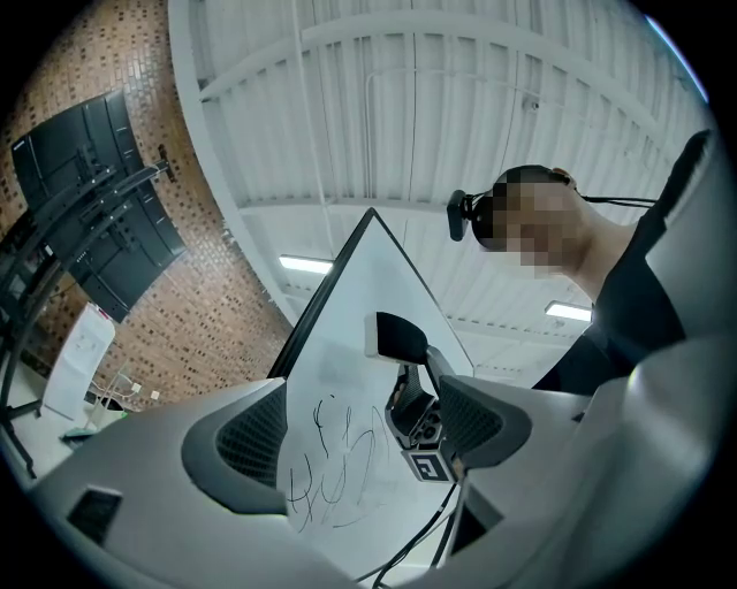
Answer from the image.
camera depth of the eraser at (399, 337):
0.6 feet
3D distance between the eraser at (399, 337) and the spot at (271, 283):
9.8 feet
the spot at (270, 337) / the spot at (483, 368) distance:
15.9 feet
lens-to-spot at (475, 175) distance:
3.7 feet
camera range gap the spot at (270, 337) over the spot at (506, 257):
4.1 feet
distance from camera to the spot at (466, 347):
10.2 feet
